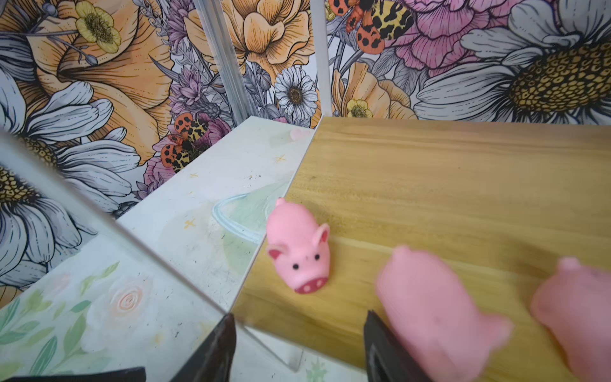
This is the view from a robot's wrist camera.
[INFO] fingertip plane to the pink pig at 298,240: 24mm.
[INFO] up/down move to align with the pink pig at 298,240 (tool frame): Up 25mm.
